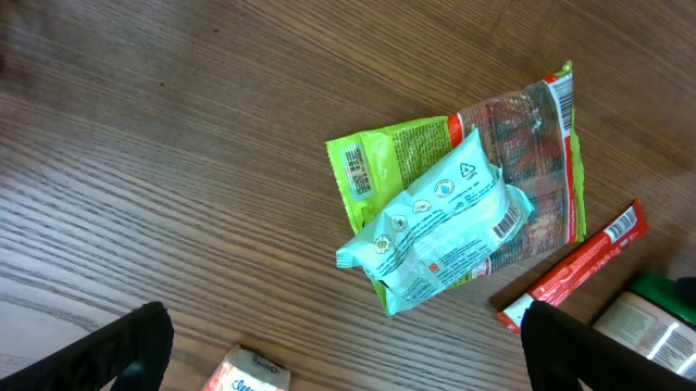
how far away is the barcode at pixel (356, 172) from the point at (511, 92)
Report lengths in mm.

119 mm

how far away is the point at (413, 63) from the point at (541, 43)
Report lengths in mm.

95 mm

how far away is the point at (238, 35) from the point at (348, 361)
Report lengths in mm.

255 mm

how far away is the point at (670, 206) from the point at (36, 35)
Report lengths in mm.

479 mm

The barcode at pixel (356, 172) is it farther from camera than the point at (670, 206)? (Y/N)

N

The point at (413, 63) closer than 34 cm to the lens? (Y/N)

Y

